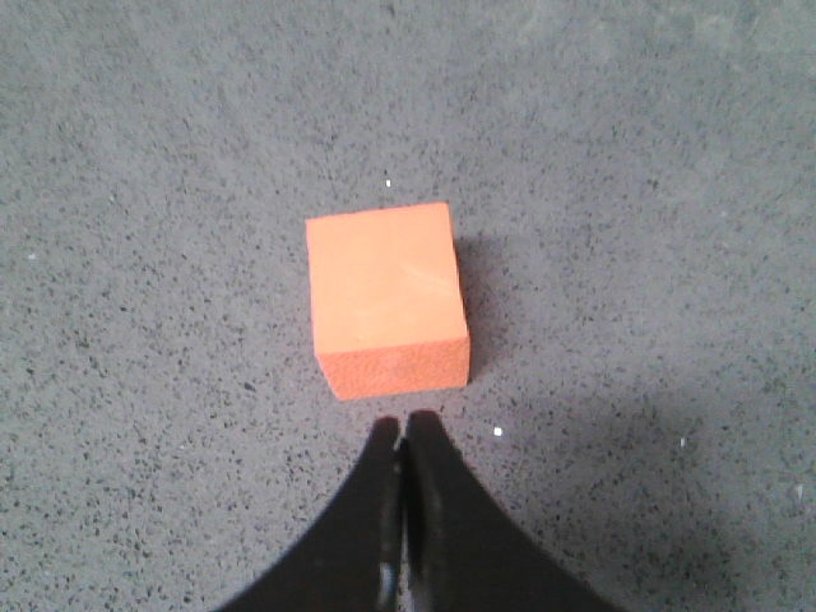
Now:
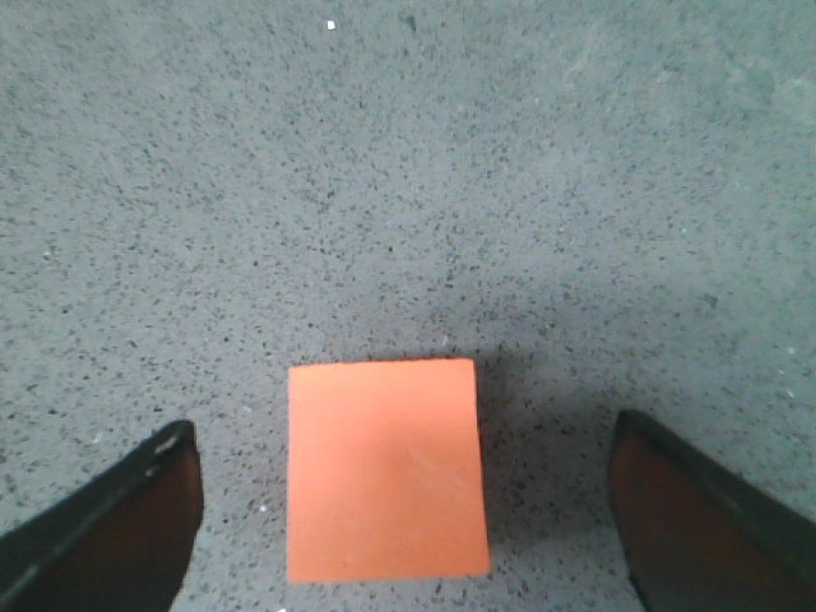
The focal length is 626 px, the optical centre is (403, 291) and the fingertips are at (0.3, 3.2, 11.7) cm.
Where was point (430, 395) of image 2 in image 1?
[415, 228]
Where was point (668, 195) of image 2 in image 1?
[611, 111]
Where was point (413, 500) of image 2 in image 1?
[406, 296]
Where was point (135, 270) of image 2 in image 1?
[182, 205]
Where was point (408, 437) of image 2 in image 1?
[399, 256]
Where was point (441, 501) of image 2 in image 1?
[428, 296]
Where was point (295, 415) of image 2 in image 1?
[313, 251]
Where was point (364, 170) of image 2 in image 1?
[359, 117]
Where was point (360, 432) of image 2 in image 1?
[363, 256]
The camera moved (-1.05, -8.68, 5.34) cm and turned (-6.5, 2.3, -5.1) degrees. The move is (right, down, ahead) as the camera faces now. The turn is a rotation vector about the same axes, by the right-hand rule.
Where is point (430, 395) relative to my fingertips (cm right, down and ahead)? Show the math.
Same point in image 1: (415, 228)
Lens distortion: small
Corrected for the turn = (415, 228) rotated by (6.5, -2.3, 5.1) degrees = (399, 155)
Disparity in y = 155 - 395 = -240 px
Pixels from centre = 155 - 291 = -136 px
Depth = (focal length * move down - pixels from centre * move ahead) / disparity = (626 * (-8.68) - (-136) * 5.34) / (-240) = (-5433.68 - (-726.24)) / (-240) = -4707.44 / (-240) = 19.6 cm
Right of the camera = (x - centre x) * depth / focal length = (430 - 403) * 19.6 / 626 = 0.8 cm
Down from the camera = (y - centre y) * depth / focal length = (395 - 291) * 19.6 / 626 = 3.3 cm
Offset = (right, down, depth) - fingertips = (0.8, 3.3, 19.6) - (0.3, 3.2, 11.7) = (0.5, 0.1, 7.9) cm
Would the fingertips close on that exact spot? no
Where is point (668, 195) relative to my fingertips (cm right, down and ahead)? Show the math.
Same point in image 1: (611, 111)
Lens distortion: small
Corrected for the turn = (611, 111) rotated by (6.5, -2.3, 5.1) degrees = (610, 53)
Disparity in y = 53 - 195 = -142 px
Pixels from centre = 53 - 291 = -238 px
Depth = (focal length * move down - pixels from centre * move ahead) / disparity = (626 * (-8.68) - (-238) * 5.34) / (-142) = (-5433.68 - (-1270.92)) / (-142) = -4162.76 / (-142) = 29.3 cm
Right of the camera = (x - centre x) * depth / focal length = (668 - 403) * 29.3 / 626 = 12.4 cm
Down from the camera = (y - centre y) * depth / focal length = (195 - 291) * 29.3 / 626 = -4.5 cm
Offset = (right, down, depth) - fingertips = (12.4, -4.5, 29.3) - (0.3, 3.2, 11.7) = (12.1, -7.7, 17.6) cm
Would the fingertips close on that exact spot? no
